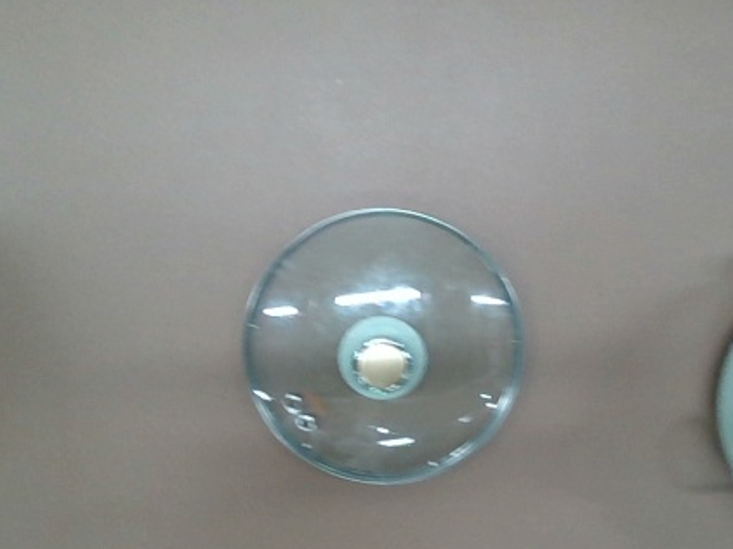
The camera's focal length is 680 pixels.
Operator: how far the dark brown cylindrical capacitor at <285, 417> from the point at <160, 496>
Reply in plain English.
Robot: This photo doesn't show any dark brown cylindrical capacitor.
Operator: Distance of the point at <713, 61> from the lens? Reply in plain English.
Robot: I'd estimate 553 mm.
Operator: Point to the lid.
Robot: <383, 343>
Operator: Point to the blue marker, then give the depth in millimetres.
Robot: This image doesn't seem to have a blue marker in it.
